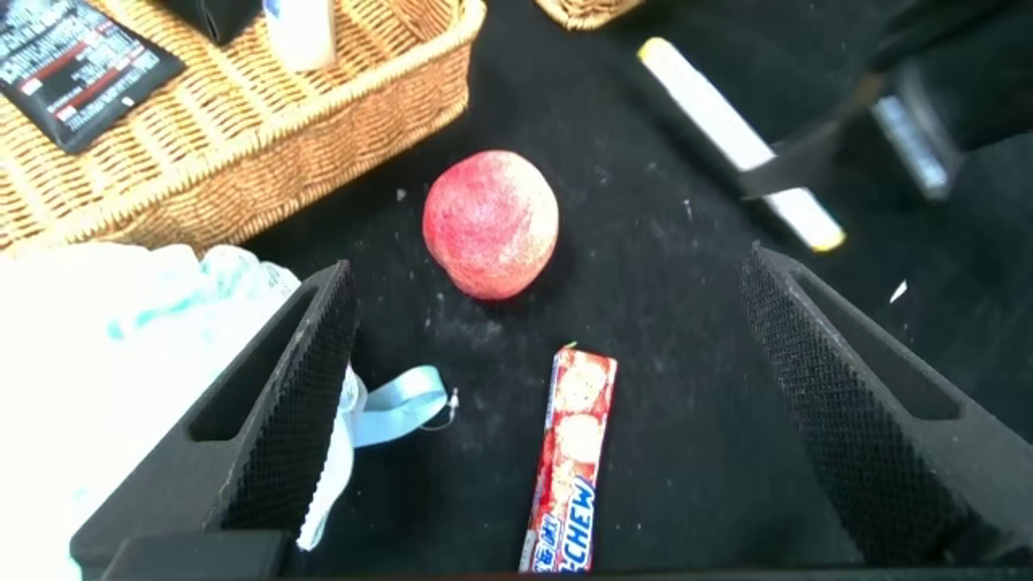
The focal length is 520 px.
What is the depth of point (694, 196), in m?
0.335
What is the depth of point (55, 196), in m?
0.256
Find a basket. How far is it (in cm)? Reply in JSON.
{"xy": [252, 136], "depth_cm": 22.1}
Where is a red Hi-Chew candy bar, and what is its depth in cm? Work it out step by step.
Location: (557, 541)
Opposite edges: (540, 459), (598, 468)
Size in the image = sqrt((598 - 540)^2 + (468 - 459)^2) = 59 px
Real size: about 2.7 cm
Depth = focal length * real size / size in the image = 520 * 2.7 / 59 = 23.8 cm
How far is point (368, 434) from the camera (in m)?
0.242
